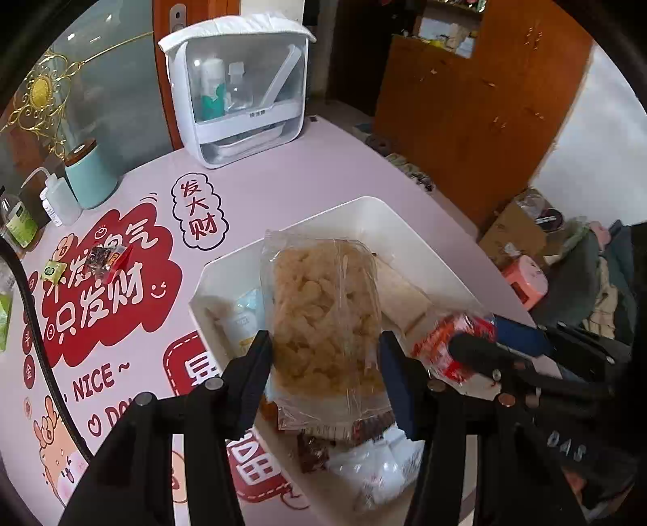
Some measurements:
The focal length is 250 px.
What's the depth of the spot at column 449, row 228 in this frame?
41.0 centimeters
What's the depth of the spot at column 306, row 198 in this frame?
41.1 centimeters
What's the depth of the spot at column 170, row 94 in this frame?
37.4 centimeters
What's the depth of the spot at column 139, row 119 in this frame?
38.7 centimeters
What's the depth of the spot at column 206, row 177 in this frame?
42.4 centimeters
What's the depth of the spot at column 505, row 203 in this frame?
126.7 centimeters
